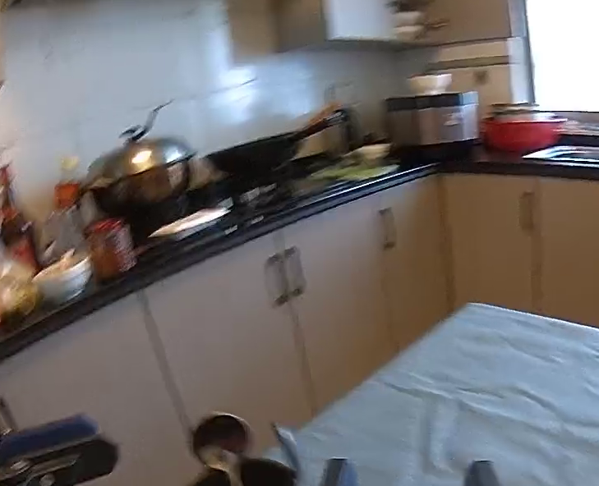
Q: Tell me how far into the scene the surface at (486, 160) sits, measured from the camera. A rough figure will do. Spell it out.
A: one hundred sixty-two centimetres
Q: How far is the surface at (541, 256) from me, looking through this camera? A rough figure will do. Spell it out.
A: one hundred fifty-two centimetres
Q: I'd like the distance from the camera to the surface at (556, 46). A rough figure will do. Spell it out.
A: one hundred eighty-six centimetres
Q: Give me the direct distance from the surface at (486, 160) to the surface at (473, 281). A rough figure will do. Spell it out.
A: forty-five centimetres
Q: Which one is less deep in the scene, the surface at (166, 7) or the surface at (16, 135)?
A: the surface at (16, 135)
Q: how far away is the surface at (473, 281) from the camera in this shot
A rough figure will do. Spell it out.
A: one hundred seventy-five centimetres
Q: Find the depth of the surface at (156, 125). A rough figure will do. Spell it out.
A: one hundred fifty-six centimetres
